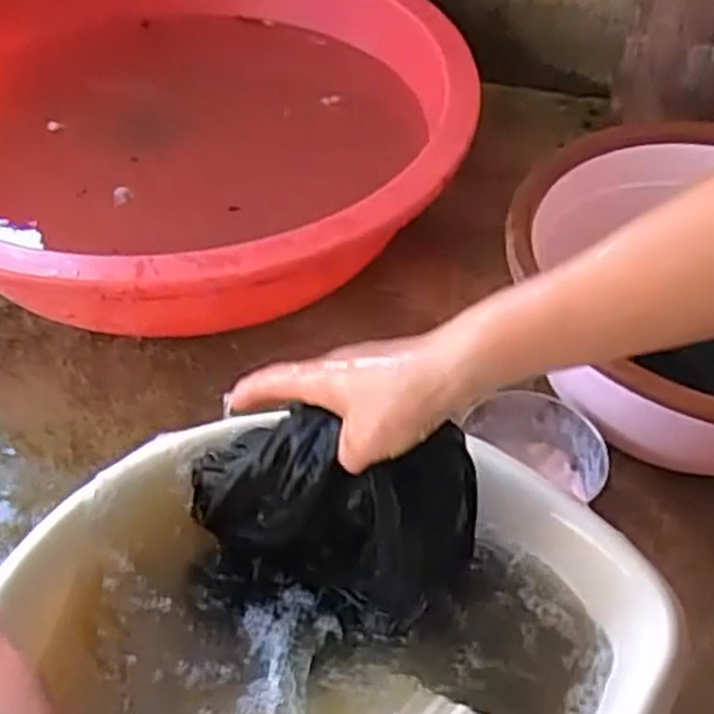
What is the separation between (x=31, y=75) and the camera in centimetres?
109.7

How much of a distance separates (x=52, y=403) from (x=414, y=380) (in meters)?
0.550

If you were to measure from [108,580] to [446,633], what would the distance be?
0.769 ft

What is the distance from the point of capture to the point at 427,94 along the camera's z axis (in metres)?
1.063

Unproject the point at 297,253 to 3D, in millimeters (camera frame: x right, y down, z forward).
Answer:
(-54, -93, 780)

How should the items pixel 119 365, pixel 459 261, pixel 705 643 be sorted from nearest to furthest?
pixel 705 643, pixel 119 365, pixel 459 261

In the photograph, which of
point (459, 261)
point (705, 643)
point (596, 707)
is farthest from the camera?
point (459, 261)

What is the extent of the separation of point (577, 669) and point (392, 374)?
0.274 metres

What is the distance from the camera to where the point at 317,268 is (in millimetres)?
816

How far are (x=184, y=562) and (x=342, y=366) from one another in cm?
21.9

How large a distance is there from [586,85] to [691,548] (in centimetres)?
78.2

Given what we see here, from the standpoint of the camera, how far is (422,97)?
107.4 cm

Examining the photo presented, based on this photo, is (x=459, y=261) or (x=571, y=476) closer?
(x=571, y=476)

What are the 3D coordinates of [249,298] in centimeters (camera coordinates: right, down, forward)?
(-10.2, -5.4, 80.9)

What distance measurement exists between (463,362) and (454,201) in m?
0.703

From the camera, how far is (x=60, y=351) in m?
0.903

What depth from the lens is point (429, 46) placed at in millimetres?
1054

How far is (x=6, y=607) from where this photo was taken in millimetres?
539

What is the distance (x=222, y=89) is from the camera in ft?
3.958

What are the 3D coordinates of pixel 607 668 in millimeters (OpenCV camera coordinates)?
(169, 210, 553)

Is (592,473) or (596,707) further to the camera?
(592,473)

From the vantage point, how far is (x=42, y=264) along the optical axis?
2.488 ft

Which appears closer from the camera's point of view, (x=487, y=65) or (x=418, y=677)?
(x=418, y=677)
